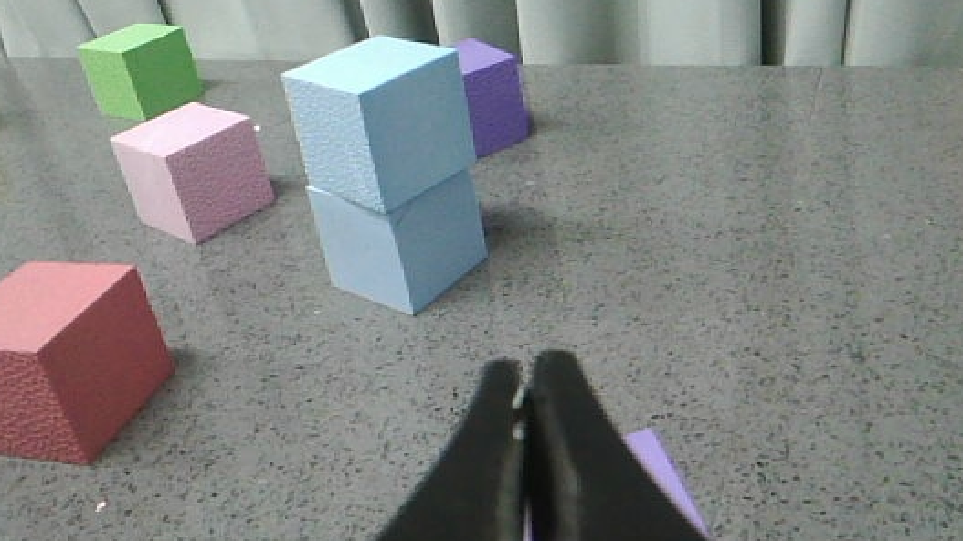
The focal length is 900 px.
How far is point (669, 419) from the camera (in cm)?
35.9
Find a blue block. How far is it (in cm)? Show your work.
Position in the image: (377, 106)
Edge pixels: (299, 145), (466, 102)
Size in pixels = sqrt((466 - 299)^2 + (145 - 102)^2) = 172 px
Physical size: about 8.2 cm
Distance from the camera = focal length * physical size / size in pixels = 900 * 8.2 / 172 = 42.9 cm
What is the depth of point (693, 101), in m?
0.627
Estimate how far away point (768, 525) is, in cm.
31.0
